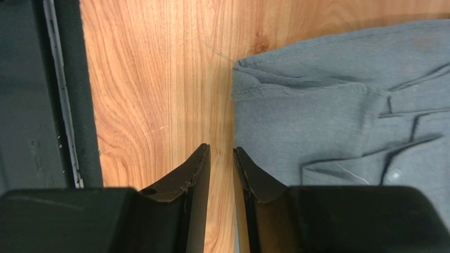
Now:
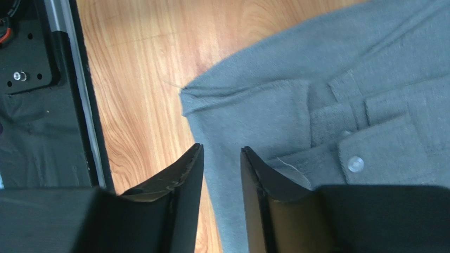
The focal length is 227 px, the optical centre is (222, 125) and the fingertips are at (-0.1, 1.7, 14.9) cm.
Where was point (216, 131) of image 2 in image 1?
[265, 123]
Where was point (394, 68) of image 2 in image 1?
[449, 92]
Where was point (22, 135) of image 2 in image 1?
out of view
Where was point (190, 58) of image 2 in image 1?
[250, 23]
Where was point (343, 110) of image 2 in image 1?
[397, 123]
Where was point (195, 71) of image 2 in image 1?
[252, 42]
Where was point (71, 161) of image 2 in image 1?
[28, 133]
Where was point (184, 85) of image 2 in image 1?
[234, 58]
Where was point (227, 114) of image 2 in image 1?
[282, 105]
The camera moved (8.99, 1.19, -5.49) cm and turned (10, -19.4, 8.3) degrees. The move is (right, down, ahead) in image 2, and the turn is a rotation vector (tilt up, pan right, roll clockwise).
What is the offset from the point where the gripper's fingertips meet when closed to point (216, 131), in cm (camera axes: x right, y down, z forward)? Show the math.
Match in image 1: (265, 123)
Lens distortion: small
With the camera's turn undone = (265, 123) rotated by (-10, 19.4, -8.3) degrees = (357, 152)
Shift in x = 357 - 216 = 141 px
Pixels from centre = 357 - 222 = 135 px
Depth = (focal length × move right - pixels from centre × move ahead) / shift = (227 × 8.99 - 135 × (-5.49)) / 141 = (2040.73 - (-741.15)) / 141 = 2781.88 / 141 = 19.7 cm
Right of the camera = (x - centre x) × depth / focal length = (216 - 222) × 19.7 / 227 = -0.5 cm
Down from the camera = (y - centre y) × depth / focal length = (131 - 125) × 19.7 / 227 = 0.5 cm
Offset = (right, down, depth) - fingertips = (-0.5, 0.5, 19.7) - (-0.1, 1.7, 14.9) = (-0.4, -1.2, 4.8) cm
Is that point where the fingertips would close? no
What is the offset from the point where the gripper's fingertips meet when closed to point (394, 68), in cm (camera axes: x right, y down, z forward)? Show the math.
Match in image 1: (449, 92)
Lens distortion: small
With the camera's turn undone = (449, 92) rotated by (-10, 19.4, -8.3) degrees = (669, 66)
Shift in x = 669 - 394 = 275 px
Pixels from centre = 669 - 222 = 447 px
Depth = (focal length × move right - pixels from centre × move ahead) / shift = (227 × 8.99 - 447 × (-5.49)) / 275 = (2040.73 - (-2454.03)) / 275 = 4494.76 / 275 = 16.3 cm
Right of the camera ≈ 12.5 cm
Down from the camera ≈ -4.2 cm
Offset = (right, down, depth) - fingertips = (12.5, -4.2, 16.3) - (-0.1, 1.7, 14.9) = (12.6, -5.9, 1.4) cm
Is that point where the fingertips would close? no
